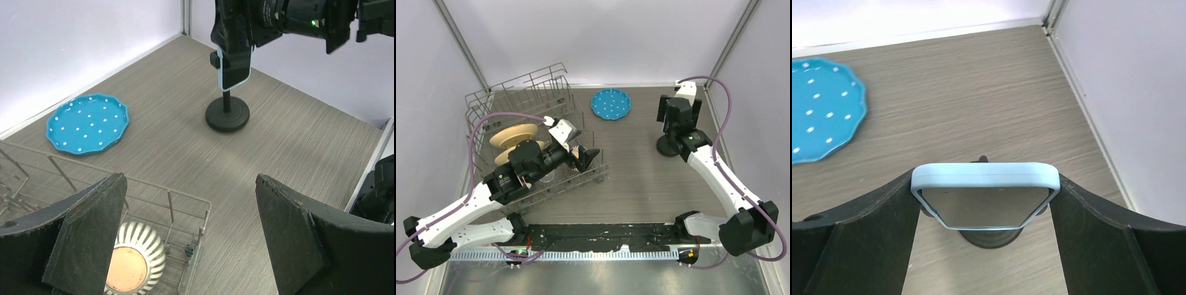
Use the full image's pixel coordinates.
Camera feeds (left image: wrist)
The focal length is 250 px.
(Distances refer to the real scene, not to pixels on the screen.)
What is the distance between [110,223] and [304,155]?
1.815ft

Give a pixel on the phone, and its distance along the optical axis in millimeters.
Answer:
(236, 66), 469 millimeters

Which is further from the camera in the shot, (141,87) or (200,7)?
(200,7)

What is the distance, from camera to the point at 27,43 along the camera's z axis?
561mm

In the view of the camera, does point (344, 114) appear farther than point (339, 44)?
Yes

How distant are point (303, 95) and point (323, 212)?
0.707 m

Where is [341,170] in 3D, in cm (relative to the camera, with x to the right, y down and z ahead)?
(33.1, 5.4, 56.3)

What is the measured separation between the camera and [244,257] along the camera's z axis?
17.56 inches

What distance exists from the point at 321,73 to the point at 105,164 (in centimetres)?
63.9

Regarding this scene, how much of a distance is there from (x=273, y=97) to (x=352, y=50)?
22.0cm

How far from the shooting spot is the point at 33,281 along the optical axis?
6.5 cm

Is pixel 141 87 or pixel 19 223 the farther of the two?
pixel 141 87

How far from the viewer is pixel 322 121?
65.5cm

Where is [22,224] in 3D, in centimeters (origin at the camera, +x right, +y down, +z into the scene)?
(-5.1, 2.3, 7.1)

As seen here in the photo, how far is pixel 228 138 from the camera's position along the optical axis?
61.2 centimetres

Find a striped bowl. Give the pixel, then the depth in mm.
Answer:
[133, 261], 315 mm

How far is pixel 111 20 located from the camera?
692 millimetres

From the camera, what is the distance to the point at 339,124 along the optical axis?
2.140 feet

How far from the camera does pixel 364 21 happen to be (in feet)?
0.751
